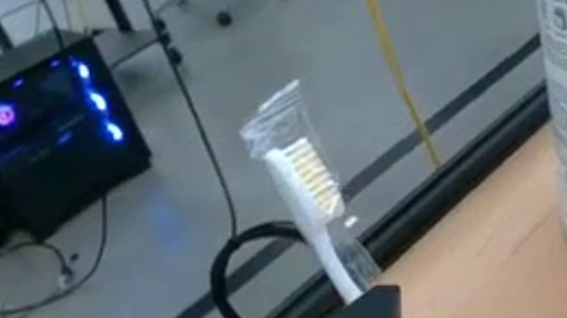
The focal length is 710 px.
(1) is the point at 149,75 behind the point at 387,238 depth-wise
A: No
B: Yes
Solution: B: Yes
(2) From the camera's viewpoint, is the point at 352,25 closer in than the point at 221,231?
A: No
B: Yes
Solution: A: No
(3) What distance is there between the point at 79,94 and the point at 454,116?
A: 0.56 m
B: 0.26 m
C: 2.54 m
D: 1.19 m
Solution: D: 1.19 m
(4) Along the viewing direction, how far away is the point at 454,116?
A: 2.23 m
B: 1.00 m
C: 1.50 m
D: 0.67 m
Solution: A: 2.23 m
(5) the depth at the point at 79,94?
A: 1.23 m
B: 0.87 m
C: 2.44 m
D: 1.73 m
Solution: C: 2.44 m
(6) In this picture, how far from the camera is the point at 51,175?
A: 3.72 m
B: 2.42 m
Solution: B: 2.42 m
